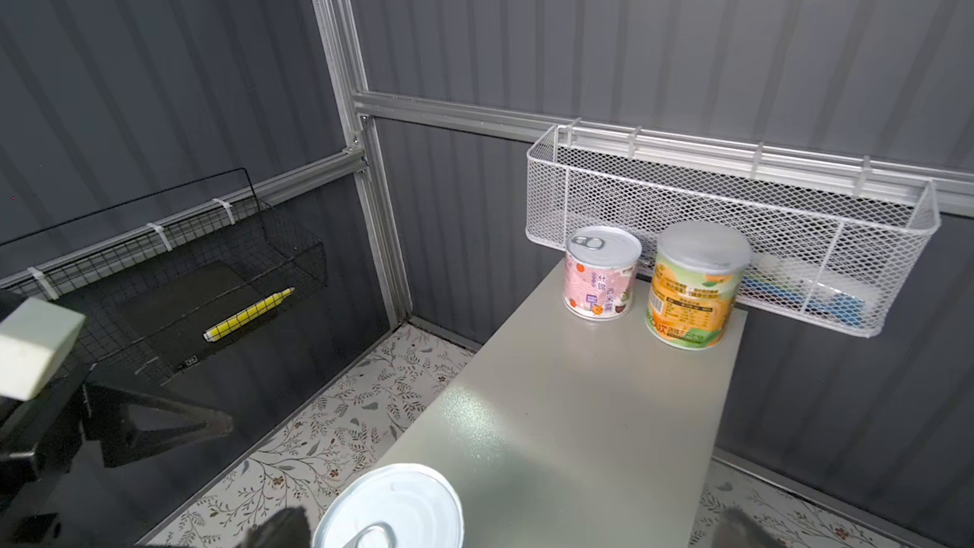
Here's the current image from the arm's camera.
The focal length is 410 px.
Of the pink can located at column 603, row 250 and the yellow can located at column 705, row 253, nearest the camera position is the yellow can.
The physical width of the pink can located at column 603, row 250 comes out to 2.6 inches.
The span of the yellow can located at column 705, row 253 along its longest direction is 4.3 inches.
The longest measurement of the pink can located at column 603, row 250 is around 3.7 inches.
